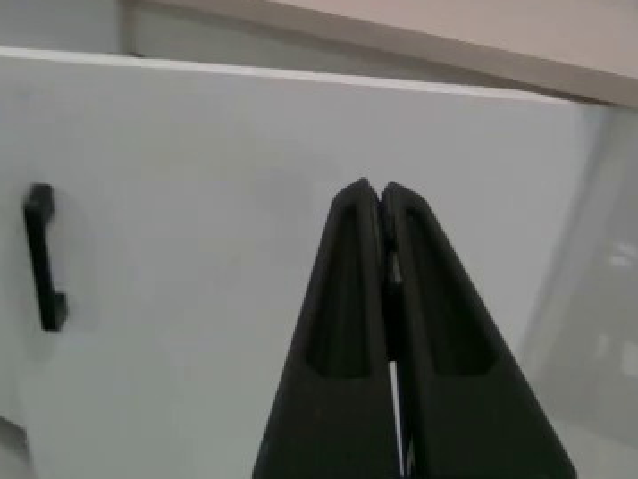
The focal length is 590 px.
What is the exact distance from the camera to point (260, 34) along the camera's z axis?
1.376 feet

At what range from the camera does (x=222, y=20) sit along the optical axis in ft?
1.392

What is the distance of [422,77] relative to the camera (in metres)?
0.382

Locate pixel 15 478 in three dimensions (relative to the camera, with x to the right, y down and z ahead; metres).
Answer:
(-0.458, 0.360, 0.902)

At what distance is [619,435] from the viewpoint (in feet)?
3.601

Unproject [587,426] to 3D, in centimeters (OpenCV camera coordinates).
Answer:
(51.1, 35.5, 109.8)

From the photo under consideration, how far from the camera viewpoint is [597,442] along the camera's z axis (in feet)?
3.533

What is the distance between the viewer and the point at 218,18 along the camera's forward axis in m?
0.424

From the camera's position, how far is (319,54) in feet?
1.339

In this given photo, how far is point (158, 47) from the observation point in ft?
1.554

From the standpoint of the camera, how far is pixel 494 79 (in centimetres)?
36.7
